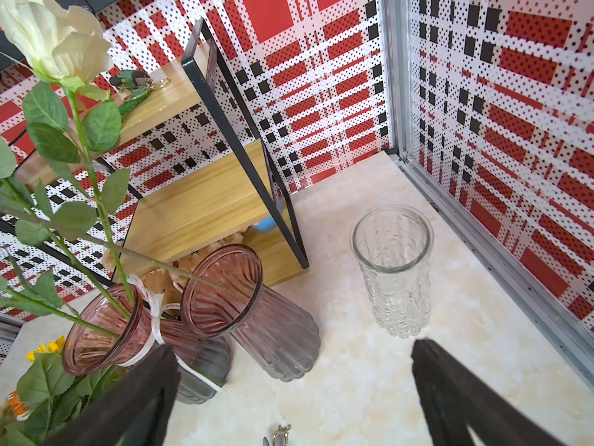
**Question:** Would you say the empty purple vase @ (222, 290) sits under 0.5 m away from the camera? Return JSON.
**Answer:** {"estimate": true}

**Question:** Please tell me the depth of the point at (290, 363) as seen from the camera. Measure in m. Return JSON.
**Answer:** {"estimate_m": 0.340}

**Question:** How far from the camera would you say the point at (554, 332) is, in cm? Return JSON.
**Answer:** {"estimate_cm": 32.7}

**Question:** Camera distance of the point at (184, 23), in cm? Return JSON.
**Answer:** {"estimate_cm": 39.6}

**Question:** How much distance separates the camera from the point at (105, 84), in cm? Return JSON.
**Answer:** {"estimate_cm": 42.5}

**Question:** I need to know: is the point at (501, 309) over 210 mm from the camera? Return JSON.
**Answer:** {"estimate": true}

